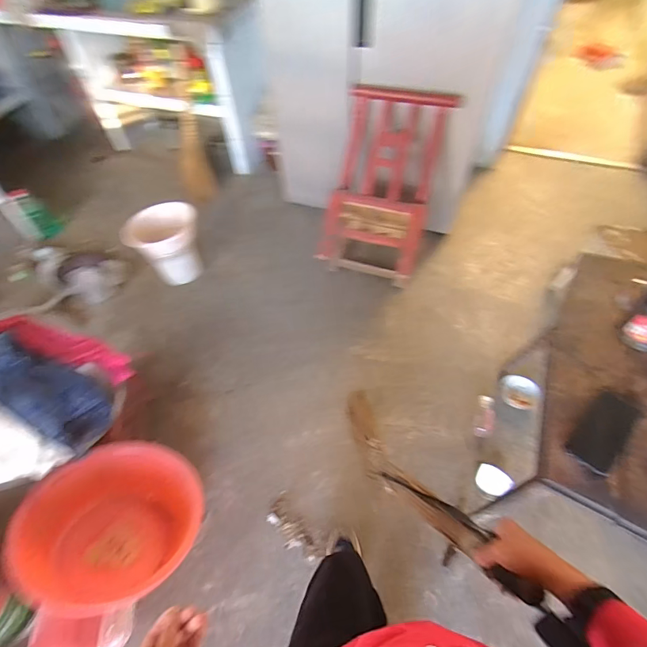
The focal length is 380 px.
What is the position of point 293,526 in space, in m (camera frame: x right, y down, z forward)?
(-0.096, 0.656, 1.204)

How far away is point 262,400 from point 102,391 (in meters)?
0.591

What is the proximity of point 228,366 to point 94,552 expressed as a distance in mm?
746

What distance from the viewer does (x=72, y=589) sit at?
0.973 m

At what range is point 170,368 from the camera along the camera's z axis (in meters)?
1.550

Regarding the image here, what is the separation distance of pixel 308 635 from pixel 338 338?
1.154m

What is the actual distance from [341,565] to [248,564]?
61.1 centimetres

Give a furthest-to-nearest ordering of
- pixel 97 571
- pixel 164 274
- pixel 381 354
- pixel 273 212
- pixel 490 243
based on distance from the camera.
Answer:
1. pixel 273 212
2. pixel 490 243
3. pixel 164 274
4. pixel 381 354
5. pixel 97 571

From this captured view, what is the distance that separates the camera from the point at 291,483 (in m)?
1.271

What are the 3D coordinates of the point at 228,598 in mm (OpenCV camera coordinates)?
(-286, 825, 1111)

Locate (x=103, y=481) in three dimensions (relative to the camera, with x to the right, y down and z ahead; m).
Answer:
(-0.673, 0.484, 1.129)

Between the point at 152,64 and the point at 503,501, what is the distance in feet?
8.249

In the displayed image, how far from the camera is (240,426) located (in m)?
1.450

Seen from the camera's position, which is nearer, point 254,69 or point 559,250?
point 559,250

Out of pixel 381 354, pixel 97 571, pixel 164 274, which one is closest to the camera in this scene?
pixel 97 571

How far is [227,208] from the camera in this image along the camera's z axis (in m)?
2.205

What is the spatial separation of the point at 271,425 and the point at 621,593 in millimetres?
1168

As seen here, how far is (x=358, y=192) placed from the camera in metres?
1.652

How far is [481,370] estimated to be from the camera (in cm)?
148.7

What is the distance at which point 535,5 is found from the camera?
1537mm

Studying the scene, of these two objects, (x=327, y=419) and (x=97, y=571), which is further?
(x=327, y=419)

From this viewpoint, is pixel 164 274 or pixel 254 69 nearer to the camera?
pixel 164 274

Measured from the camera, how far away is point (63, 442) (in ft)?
3.085
